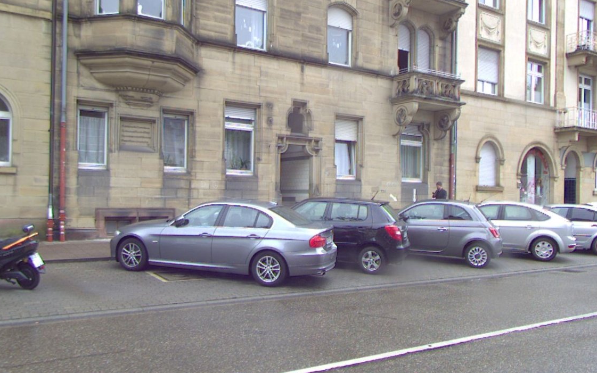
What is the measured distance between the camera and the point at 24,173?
40.5ft

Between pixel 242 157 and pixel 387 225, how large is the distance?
6.83 metres

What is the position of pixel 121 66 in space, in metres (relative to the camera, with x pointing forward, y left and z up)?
(12.99, 4.48, 2.92)

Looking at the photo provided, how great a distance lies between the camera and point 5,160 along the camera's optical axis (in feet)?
40.4

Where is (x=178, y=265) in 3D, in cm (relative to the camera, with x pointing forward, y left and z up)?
(1024, 240, -151)

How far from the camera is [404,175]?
66.8 ft

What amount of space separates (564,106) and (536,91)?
1382 millimetres

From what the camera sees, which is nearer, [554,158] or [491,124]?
[491,124]

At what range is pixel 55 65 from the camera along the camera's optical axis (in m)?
12.7

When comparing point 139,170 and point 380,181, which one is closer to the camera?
point 139,170

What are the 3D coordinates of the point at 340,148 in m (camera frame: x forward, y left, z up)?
(19.11, -1.49, 1.33)

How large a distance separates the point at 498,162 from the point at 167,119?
14.9 metres

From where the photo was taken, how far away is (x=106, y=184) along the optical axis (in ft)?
44.3

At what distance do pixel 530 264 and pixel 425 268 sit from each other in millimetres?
3162

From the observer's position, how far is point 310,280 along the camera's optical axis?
29.8 ft

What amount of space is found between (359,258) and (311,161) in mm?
6943

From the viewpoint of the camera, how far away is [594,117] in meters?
28.2

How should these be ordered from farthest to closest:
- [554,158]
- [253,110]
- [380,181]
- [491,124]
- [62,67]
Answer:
[554,158]
[491,124]
[380,181]
[253,110]
[62,67]

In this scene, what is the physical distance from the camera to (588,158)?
90.5ft

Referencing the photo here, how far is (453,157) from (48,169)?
15.3m

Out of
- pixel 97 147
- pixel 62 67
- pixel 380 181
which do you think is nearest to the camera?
pixel 62 67

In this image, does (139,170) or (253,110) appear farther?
(253,110)

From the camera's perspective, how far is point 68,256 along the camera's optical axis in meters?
10.4
